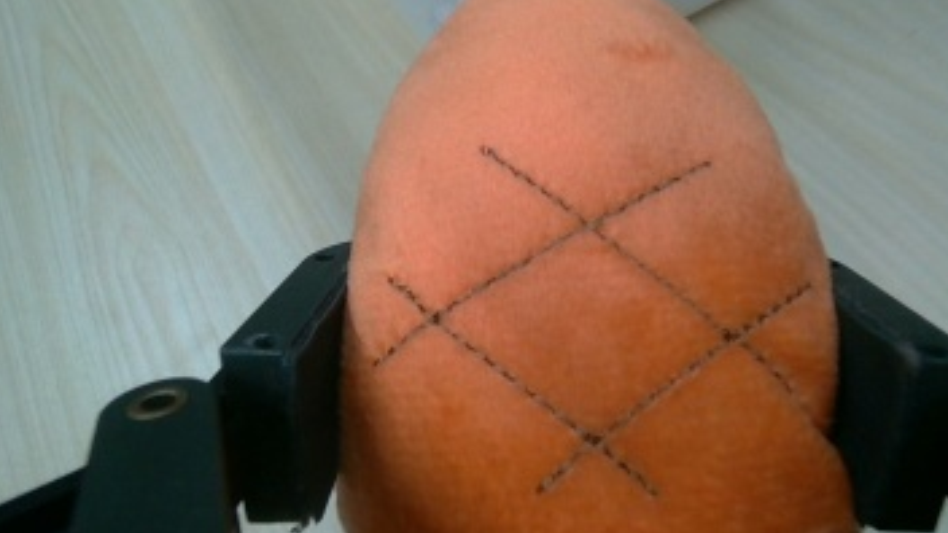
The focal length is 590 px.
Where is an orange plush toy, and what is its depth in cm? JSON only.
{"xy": [591, 348], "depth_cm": 6.5}
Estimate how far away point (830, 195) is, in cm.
22.1
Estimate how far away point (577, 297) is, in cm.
6.5
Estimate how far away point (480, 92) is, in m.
0.07
